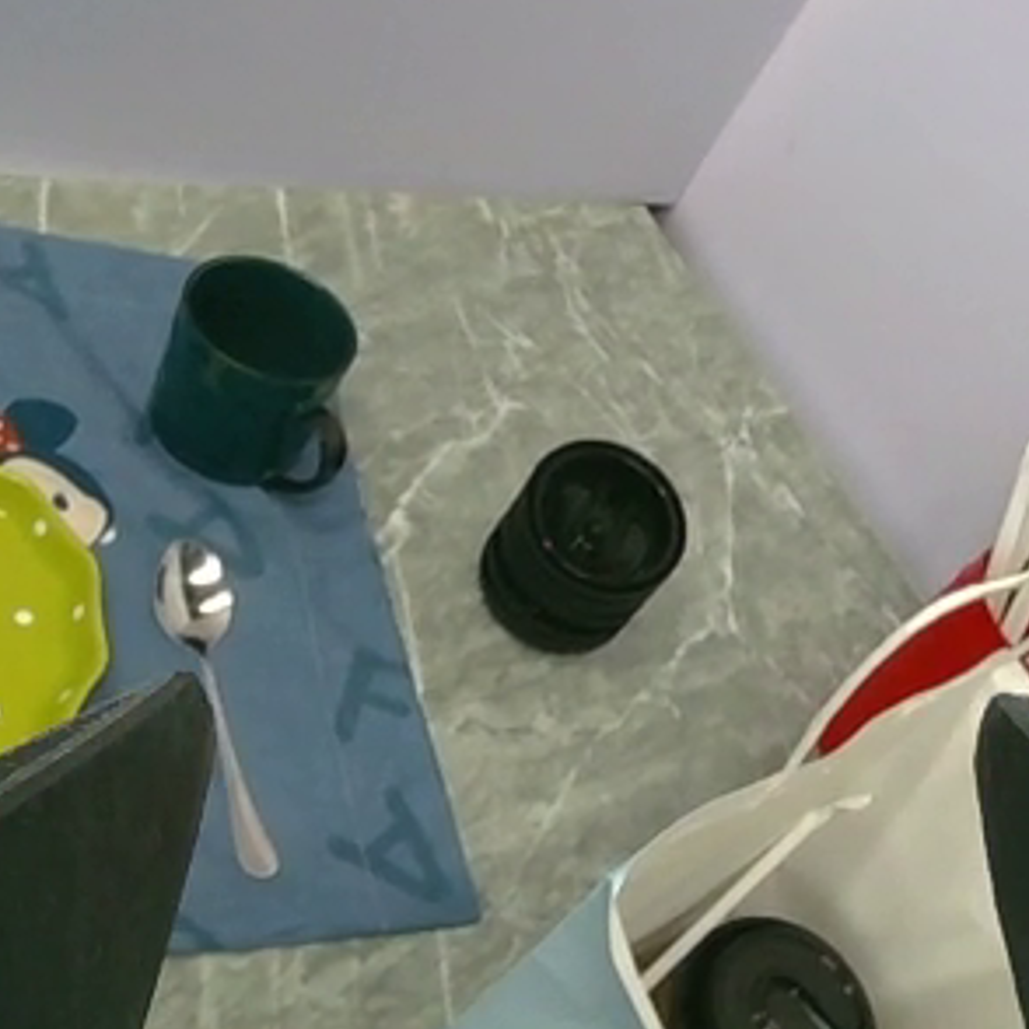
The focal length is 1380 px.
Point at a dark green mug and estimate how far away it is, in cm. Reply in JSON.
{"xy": [222, 365], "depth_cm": 65.2}
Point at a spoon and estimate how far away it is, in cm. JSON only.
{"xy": [194, 600], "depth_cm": 64.0}
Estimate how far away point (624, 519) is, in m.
0.735
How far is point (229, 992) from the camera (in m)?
0.554
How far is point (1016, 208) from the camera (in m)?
0.907
